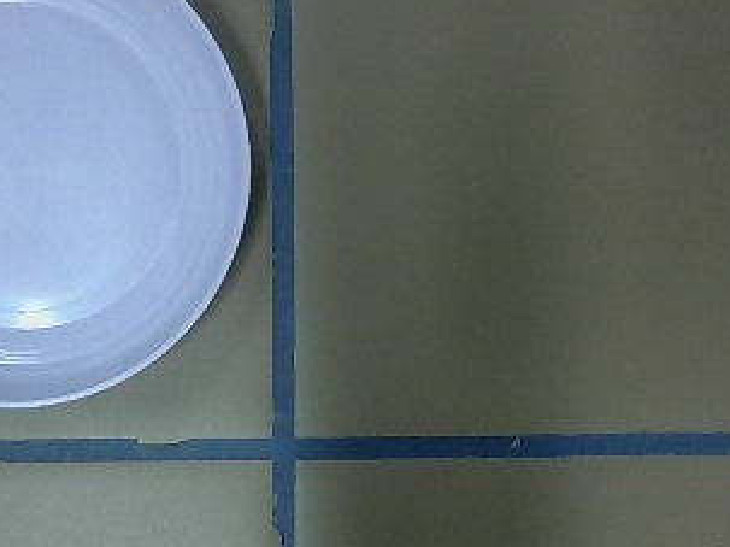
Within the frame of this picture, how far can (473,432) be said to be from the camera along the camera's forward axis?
19.59 inches

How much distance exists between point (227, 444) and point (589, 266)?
178 millimetres

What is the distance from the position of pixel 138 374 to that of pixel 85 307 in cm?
3.8

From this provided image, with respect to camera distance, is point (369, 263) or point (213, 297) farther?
point (369, 263)

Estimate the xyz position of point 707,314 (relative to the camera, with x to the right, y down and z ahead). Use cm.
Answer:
(15.1, 1.9, 50.4)

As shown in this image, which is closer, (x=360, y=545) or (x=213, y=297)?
(x=213, y=297)

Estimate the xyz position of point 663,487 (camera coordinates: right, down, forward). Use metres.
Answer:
(0.133, 0.096, 0.502)

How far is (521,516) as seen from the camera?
499 millimetres

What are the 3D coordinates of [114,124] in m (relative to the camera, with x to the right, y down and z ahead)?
(-0.109, -0.065, 0.484)

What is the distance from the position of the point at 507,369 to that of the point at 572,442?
1.72 inches

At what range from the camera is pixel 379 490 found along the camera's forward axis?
49.5cm

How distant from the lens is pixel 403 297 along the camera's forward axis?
1.627ft

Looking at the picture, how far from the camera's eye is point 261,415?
49.1cm

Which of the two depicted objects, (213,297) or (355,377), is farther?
(355,377)

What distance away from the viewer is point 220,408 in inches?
19.30

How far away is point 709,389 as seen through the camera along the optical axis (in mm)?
504

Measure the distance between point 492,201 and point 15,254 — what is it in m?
0.210

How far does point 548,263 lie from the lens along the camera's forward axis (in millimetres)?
500

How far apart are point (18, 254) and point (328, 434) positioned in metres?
0.157

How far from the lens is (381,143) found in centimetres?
49.6

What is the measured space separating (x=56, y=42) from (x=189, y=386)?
0.160 m
